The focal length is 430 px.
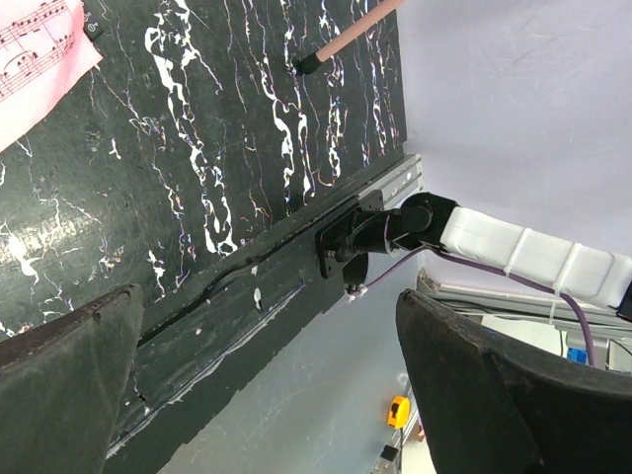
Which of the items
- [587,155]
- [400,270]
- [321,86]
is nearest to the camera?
[321,86]

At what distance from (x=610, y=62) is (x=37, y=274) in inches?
30.41

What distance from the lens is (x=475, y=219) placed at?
540mm

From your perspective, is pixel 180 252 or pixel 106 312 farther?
pixel 180 252

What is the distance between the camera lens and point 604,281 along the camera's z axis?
0.46 meters

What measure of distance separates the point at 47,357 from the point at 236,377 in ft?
1.29

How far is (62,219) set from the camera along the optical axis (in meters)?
0.28

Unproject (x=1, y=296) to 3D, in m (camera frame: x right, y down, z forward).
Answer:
(-0.202, 0.038, 0.253)

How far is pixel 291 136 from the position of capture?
51.0 cm

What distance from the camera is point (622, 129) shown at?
2.245 feet

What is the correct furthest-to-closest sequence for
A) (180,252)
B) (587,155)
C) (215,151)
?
(587,155) > (215,151) > (180,252)

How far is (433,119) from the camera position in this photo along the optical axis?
32.23 inches

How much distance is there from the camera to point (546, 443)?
71 millimetres

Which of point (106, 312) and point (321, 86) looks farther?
point (321, 86)

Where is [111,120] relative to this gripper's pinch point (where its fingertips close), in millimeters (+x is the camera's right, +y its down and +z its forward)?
(-138, -107, 162)

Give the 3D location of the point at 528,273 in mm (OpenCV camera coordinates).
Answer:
(235, 40, 498)

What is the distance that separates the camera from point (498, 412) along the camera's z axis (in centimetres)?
8.5

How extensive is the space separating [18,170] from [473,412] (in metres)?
0.29

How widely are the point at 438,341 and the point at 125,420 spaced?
1.059 ft

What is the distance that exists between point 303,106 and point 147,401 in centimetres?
37.2

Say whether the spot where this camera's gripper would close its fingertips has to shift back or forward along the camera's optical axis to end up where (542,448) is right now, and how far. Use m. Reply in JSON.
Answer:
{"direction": "back", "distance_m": 0.076}

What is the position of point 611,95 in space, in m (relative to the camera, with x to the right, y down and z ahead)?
(0.434, -0.209, 0.672)

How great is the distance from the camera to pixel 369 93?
0.68 m

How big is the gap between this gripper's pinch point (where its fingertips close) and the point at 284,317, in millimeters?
384

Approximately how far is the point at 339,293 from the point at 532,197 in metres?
0.41

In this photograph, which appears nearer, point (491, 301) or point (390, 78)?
point (390, 78)

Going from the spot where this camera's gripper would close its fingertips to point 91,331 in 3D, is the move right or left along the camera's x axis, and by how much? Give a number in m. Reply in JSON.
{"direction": "left", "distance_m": 0.040}
